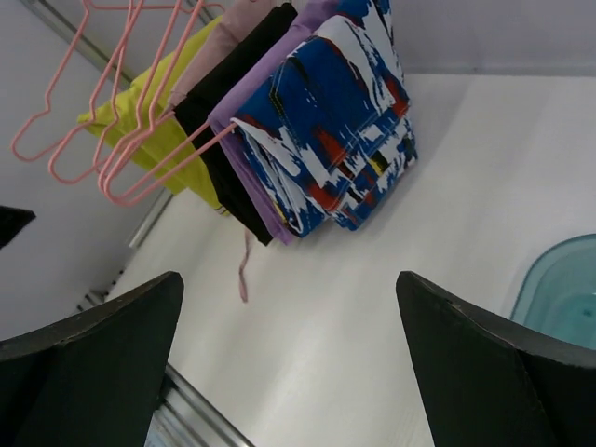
<question>Can you tell if point column 183, row 57 is closer to the camera than point column 198, row 112? Yes or no?</question>
<answer>No</answer>
<question>Can you tell if point column 341, row 426 is closer to the camera than point column 493, row 402? Yes or no?</question>
<answer>No</answer>
<question>I want to know how far point column 381, row 359 is from the camera.</question>
<answer>Around 49.3 cm</answer>
<question>What is the direct line distance between point column 375, row 376 and point column 358, row 194?</question>
<answer>Around 25.1 cm</answer>
<question>Where along the depth axis is point column 358, row 194, counting from the camera?</question>
<answer>Around 52.2 cm</answer>
<question>So how far away from us is point column 375, row 376 in this picture?</question>
<answer>Around 48.7 cm</answer>
